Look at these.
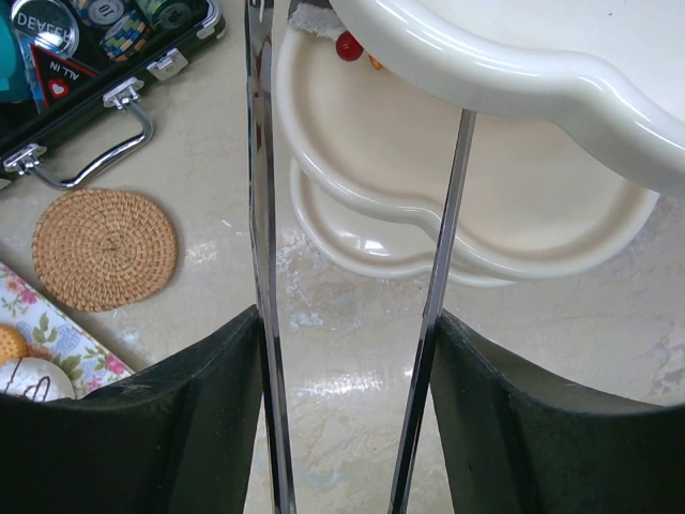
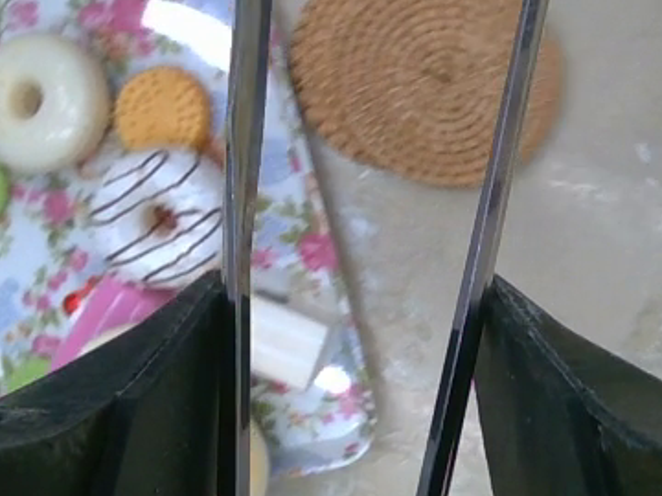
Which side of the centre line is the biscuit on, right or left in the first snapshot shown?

Left

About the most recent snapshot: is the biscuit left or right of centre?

Left

